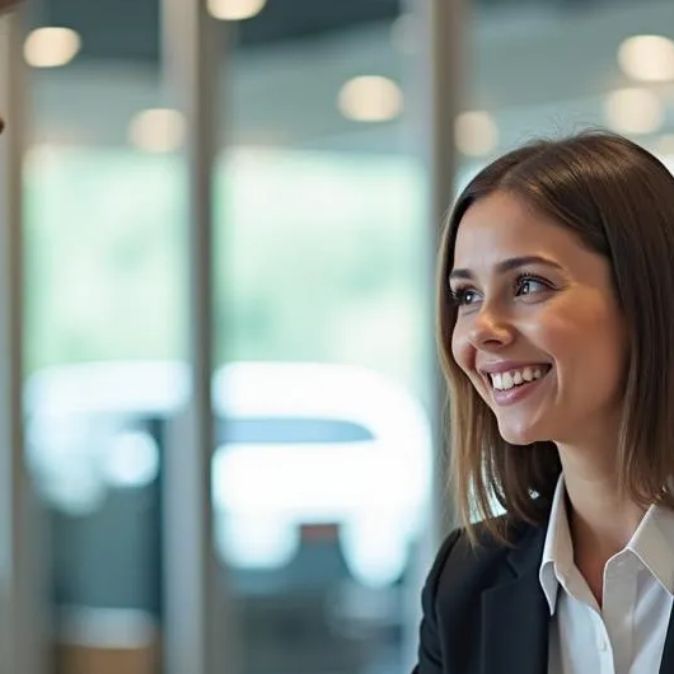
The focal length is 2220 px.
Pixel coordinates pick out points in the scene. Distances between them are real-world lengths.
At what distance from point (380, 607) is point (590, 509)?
2.58 meters

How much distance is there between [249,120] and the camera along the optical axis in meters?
5.61

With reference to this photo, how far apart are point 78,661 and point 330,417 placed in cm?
154

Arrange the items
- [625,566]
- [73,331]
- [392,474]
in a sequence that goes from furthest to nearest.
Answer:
[73,331] > [392,474] > [625,566]

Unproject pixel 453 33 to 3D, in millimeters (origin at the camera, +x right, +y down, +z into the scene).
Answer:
(251, -653, 4840)

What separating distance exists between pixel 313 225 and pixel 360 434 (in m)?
0.55

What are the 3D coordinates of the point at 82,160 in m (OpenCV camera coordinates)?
(-0.72, -0.49, 6.26)

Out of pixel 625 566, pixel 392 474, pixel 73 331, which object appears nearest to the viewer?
pixel 625 566

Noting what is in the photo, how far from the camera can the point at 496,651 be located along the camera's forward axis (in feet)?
8.36

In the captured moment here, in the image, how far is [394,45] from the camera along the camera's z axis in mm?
5058

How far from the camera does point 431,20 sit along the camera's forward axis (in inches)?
190

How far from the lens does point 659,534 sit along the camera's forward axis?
2.47 meters

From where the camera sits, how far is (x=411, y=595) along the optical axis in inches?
196

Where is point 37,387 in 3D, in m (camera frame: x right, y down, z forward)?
(-0.87, 0.15, 6.47)

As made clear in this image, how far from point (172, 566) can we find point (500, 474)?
3.17 m

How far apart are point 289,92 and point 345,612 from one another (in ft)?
4.19

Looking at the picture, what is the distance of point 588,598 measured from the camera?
252 cm

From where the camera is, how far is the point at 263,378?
5.52m

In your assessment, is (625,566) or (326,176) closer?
(625,566)

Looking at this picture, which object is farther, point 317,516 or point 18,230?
point 18,230

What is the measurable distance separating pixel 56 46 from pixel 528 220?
4.03 metres

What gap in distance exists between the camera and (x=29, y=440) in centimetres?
652

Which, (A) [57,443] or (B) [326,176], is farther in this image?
(A) [57,443]
